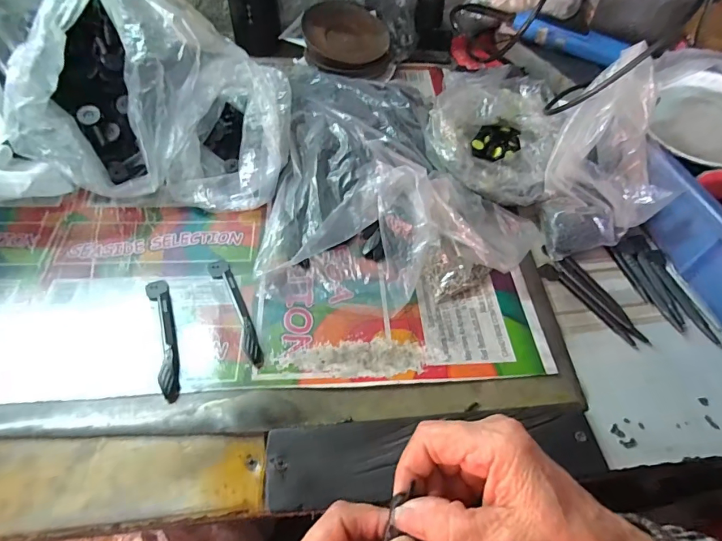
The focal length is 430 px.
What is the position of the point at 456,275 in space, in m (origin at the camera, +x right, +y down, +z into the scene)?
(0.085, 0.004, 0.377)

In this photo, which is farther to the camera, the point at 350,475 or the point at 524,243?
the point at 524,243

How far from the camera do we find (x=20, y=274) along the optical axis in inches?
14.18

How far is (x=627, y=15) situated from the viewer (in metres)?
0.595

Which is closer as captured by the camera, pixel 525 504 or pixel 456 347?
pixel 525 504

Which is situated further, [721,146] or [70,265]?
[721,146]

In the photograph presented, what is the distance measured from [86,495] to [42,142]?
10.80 inches

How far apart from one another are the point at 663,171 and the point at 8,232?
0.604m

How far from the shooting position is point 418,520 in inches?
8.40

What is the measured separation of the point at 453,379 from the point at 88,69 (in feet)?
1.491

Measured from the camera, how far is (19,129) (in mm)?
344

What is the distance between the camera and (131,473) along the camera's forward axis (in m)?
0.283

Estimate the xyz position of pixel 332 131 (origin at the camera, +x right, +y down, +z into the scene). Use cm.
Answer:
(-2.9, -14.2, 42.7)

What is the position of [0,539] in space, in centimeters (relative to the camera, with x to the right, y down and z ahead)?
(-21.5, 16.1, 26.3)

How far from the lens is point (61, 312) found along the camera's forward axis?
1.128ft

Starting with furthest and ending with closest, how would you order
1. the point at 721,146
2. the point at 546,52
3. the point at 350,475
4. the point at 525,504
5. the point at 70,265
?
the point at 546,52, the point at 721,146, the point at 70,265, the point at 350,475, the point at 525,504

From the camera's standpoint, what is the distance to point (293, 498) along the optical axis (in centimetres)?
27.3

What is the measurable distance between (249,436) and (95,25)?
422mm

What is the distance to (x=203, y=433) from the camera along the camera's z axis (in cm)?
29.6

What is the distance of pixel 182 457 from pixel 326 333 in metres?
0.130

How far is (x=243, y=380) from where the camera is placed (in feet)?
1.043

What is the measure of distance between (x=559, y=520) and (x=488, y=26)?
26.61 inches

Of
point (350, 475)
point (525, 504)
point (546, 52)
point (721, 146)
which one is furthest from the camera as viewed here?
point (546, 52)
